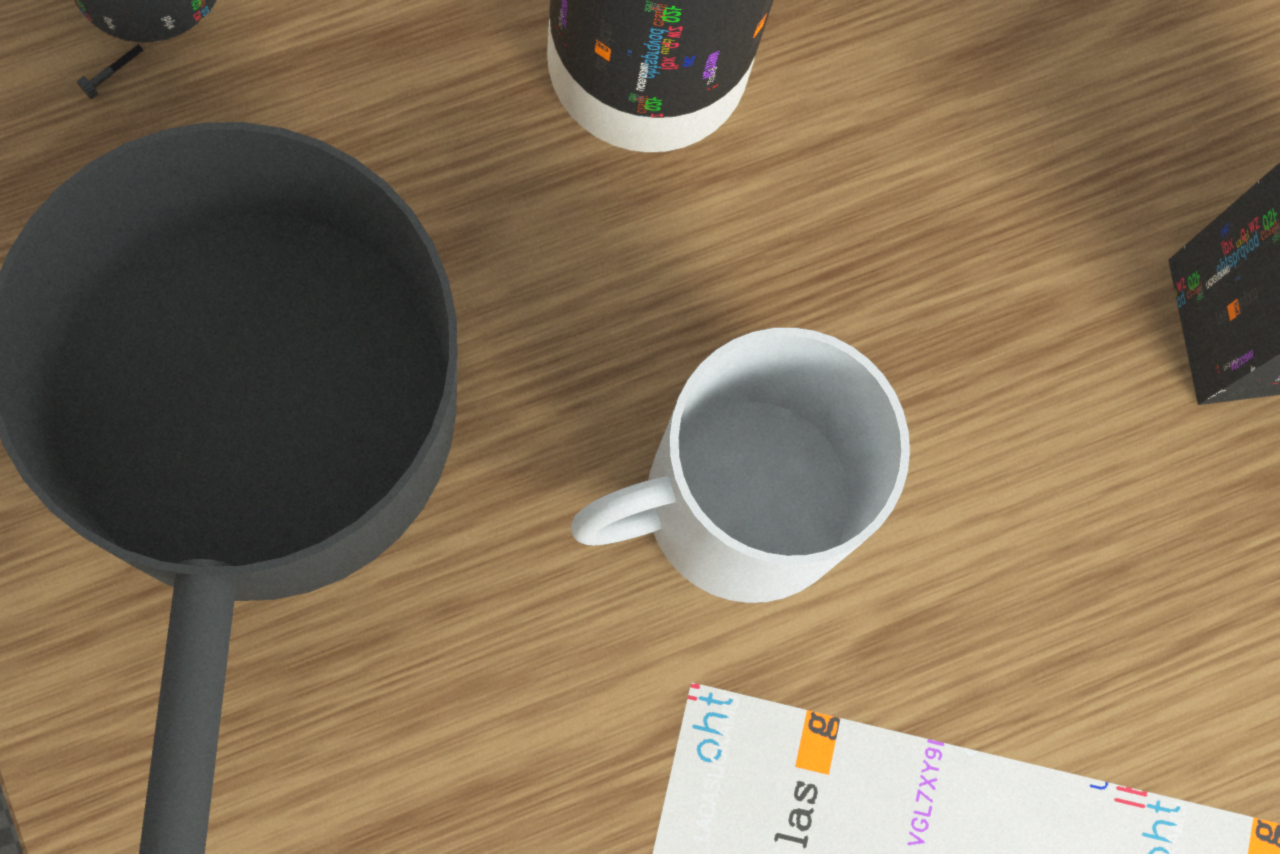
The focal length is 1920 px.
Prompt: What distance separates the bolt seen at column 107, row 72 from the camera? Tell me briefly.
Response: Maybe 80.8 cm.

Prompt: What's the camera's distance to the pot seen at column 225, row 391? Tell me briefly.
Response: 78.6 cm.

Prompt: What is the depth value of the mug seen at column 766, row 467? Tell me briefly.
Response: Roughly 79.5 cm from the viewpoint.

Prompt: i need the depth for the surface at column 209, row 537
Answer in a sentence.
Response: Its depth is about 77.3 cm.

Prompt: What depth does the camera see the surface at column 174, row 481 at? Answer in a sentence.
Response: I'd estimate 77.6 cm.

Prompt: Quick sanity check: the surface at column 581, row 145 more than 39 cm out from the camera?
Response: Yes

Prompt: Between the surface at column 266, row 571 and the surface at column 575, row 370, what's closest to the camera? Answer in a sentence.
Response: The surface at column 266, row 571 is nearer the lens.

